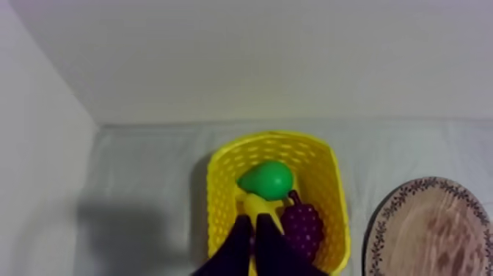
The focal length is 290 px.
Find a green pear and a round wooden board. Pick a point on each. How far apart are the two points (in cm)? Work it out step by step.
Green pear: pixel (266, 180), depth ≈ 42.8 cm
Round wooden board: pixel (433, 230), depth ≈ 42.1 cm
Gap in the image plane ≈ 33.1 cm
Depth gap = 42.8 - 42.1 = 0.7 cm
Distance = √(gap in the image plane² + depth gap²) = √(33.1² + 0.7²) = 33.1 cm
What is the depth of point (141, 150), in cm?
52.1
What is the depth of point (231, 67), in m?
0.425
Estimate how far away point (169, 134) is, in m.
0.533
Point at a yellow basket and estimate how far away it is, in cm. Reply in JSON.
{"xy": [220, 192], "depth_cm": 41.8}
